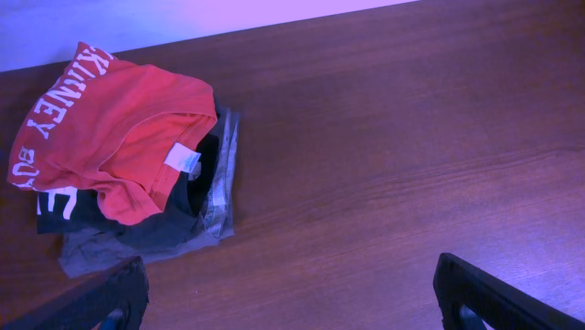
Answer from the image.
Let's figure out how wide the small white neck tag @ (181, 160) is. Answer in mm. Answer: Around 38 millimeters.
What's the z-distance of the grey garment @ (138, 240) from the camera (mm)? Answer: Around 385 millimeters.
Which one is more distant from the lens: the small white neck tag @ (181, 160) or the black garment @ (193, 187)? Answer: The black garment.
